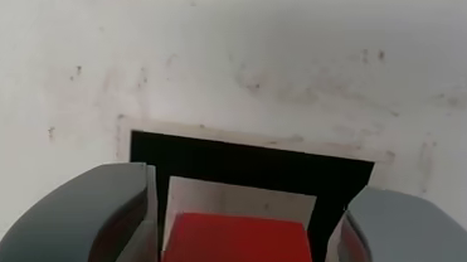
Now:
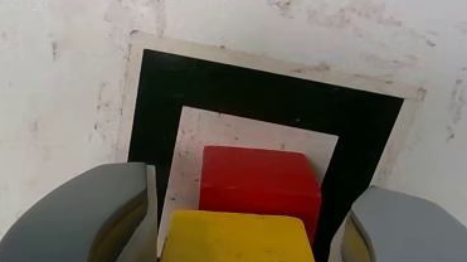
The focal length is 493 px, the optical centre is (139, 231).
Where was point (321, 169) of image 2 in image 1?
[304, 223]
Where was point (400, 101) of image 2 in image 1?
[371, 164]
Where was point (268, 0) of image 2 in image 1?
[239, 84]
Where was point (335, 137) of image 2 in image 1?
[314, 197]
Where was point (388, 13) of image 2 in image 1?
[351, 90]
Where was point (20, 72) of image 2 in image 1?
[24, 153]
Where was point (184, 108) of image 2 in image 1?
[172, 178]
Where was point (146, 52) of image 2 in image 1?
[133, 132]
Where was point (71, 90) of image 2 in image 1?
[69, 166]
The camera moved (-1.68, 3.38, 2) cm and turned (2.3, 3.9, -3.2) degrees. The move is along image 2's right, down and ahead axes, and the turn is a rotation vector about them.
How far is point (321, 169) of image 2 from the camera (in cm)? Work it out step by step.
Match in image 1: (304, 223)
Lens distortion: small
With the camera's turn undone = (304, 223) rotated by (-2.3, -3.9, 3.2) degrees = (267, 251)
Parallax in y = 251 − 169 = 82 px
Pixels from centre = 251 − 231 = 20 px
Depth = (focal length × move down − pixels from centre × move ahead) / parallax = (493 × 3.38 − 20 × 2) / 82 = (1666.34 − 40) / 82 = 1626.34 / 82 = 19.8 cm
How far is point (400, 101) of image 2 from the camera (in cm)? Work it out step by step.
Match in image 1: (371, 164)
Lens distortion: small
With the camera's turn undone = (371, 164) rotated by (-2.3, -3.9, 3.2) degrees = (333, 197)
Parallax in y = 197 − 101 = 96 px
Pixels from centre = 197 − 231 = -34 px
Depth = (focal length × move down − pixels from centre × move ahead) / parallax = (493 × 3.38 − (-34) × 2) / 96 = (1666.34 − (-68)) / 96 = 1734.34 / 96 = 18.1 cm
